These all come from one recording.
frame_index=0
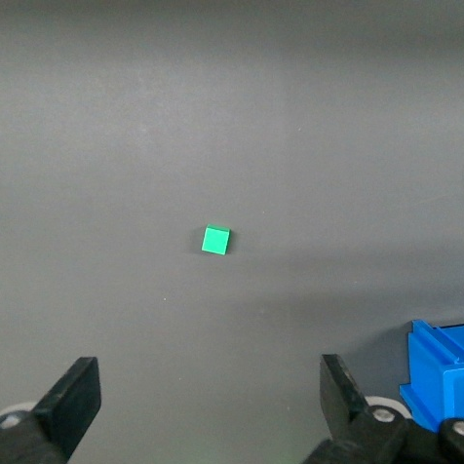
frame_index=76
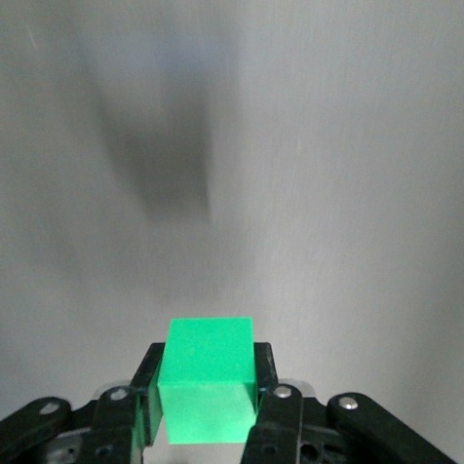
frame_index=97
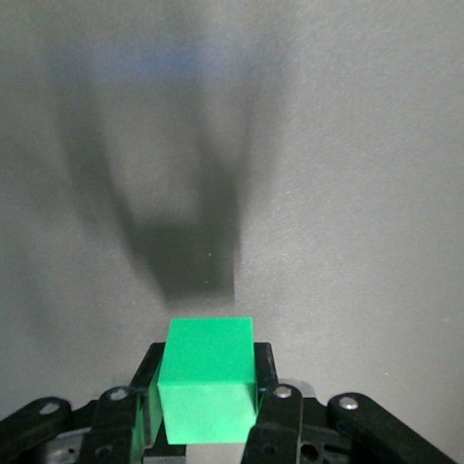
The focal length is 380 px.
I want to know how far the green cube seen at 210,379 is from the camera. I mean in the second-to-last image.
5.0 in or so.
